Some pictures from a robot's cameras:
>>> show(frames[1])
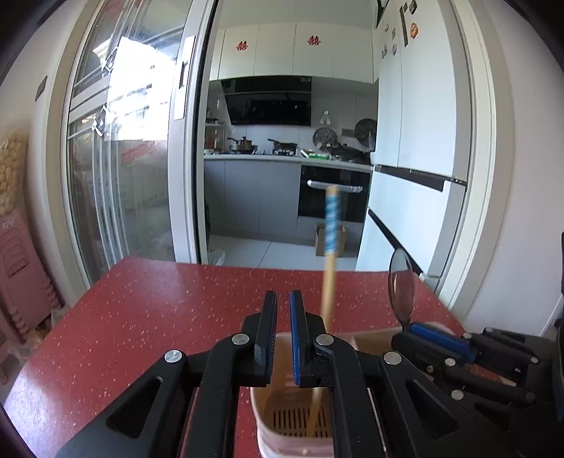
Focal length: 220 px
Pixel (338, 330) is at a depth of 31.3 centimetres.
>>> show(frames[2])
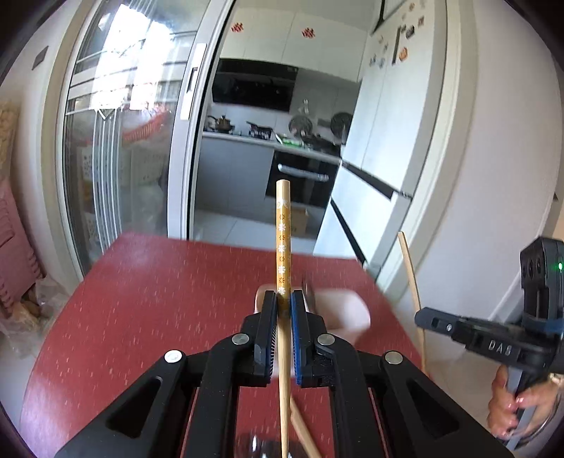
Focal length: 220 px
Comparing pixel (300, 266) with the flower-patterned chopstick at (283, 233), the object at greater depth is pixel (300, 266).
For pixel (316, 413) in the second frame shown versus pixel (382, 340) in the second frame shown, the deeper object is pixel (382, 340) in the second frame shown.
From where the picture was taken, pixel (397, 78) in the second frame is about 63.5 centimetres away.
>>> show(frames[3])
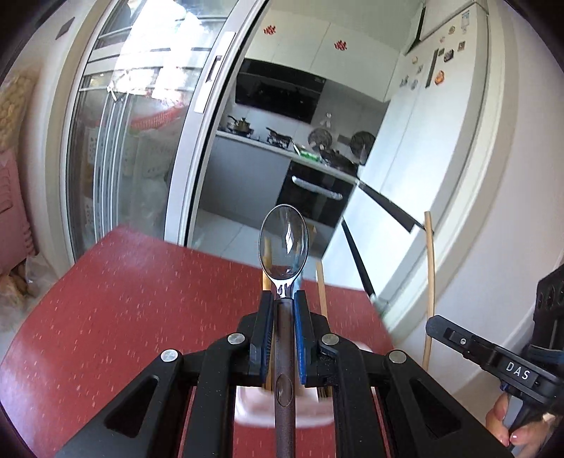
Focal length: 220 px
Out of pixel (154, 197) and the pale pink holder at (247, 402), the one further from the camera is pixel (154, 197).
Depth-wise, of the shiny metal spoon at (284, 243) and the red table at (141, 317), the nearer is the shiny metal spoon.
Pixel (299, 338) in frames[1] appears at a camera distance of 8.0 centimetres.
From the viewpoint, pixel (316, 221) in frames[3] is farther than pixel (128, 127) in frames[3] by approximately 154.5 centimetres.
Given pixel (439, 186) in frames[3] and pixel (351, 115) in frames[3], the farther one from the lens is pixel (351, 115) in frames[3].
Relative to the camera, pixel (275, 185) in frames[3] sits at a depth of 188.8 centimetres.
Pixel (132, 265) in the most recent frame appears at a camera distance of 39.0 centimetres.
